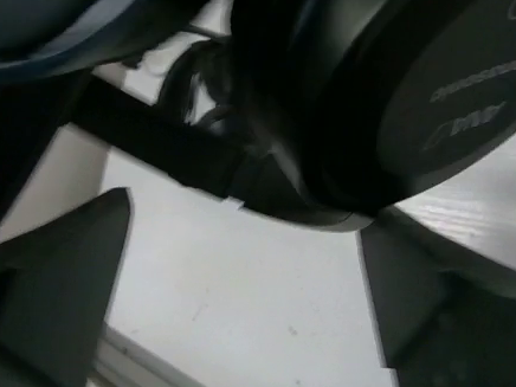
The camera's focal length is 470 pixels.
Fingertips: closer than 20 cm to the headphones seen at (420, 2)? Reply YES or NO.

YES

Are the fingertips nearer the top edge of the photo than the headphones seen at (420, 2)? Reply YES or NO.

NO

